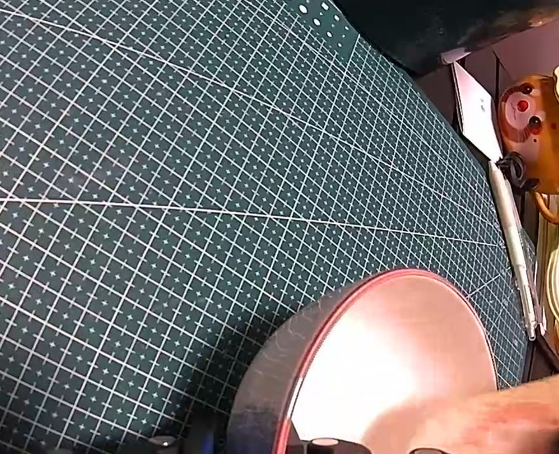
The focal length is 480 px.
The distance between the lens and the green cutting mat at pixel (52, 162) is 13.8 cm.
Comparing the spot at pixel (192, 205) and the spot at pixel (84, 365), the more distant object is the spot at pixel (192, 205).
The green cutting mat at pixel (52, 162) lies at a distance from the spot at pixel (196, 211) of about 5.4 cm.
